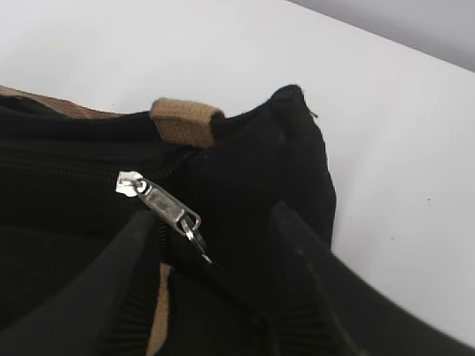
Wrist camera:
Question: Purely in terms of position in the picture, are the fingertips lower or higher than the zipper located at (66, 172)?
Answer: The fingertips are lower in the picture.

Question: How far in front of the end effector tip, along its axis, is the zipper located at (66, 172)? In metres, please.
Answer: Something like 0.038m.

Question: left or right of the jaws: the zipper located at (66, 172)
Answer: For the zipper located at (66, 172), it's left.

